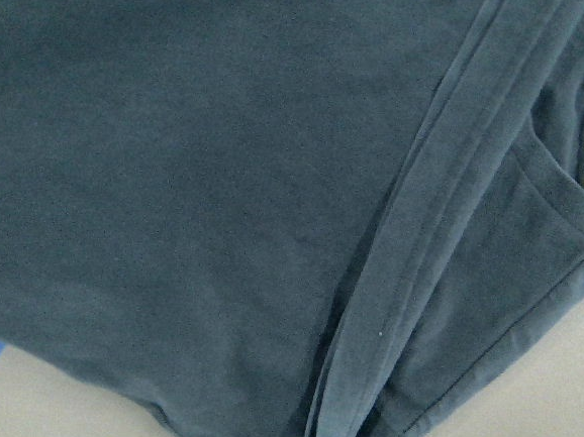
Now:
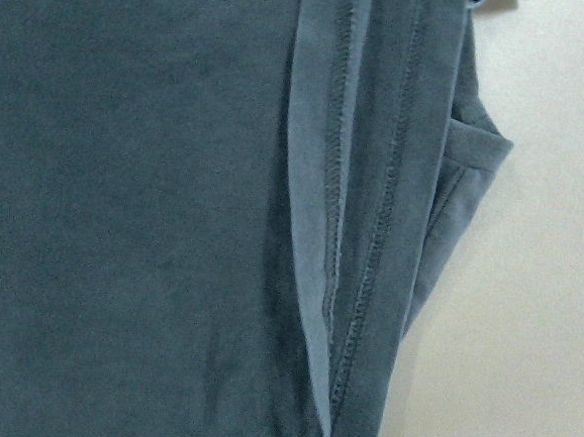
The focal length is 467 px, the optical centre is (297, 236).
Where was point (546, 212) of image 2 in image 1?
out of view
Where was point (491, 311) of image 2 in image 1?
out of view
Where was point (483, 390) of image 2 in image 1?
out of view
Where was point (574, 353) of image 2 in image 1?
out of view
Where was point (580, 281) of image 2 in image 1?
out of view
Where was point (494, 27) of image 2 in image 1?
out of view
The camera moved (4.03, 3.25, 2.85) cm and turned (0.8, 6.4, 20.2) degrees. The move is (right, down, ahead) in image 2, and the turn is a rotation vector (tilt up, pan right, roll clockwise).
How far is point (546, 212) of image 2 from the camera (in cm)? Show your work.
In image 1: out of view, so can't triangulate
Estimated depth ≈ 21.3 cm
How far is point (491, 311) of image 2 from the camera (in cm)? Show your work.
In image 1: out of view, so can't triangulate
Estimated depth ≈ 20.4 cm
